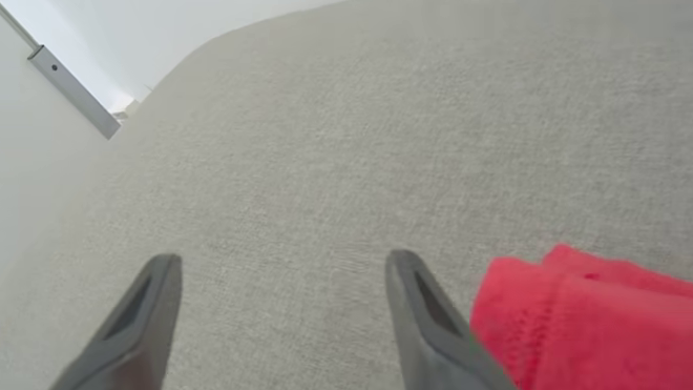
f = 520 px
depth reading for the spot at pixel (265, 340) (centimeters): 24.5
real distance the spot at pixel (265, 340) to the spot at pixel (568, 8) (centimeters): 24.8
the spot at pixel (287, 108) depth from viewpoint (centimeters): 38.1
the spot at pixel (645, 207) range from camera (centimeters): 19.8
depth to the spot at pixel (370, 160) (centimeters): 29.0
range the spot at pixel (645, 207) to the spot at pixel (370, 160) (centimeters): 13.6
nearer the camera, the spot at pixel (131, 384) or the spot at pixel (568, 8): spot at pixel (131, 384)
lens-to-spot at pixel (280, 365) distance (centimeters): 23.2
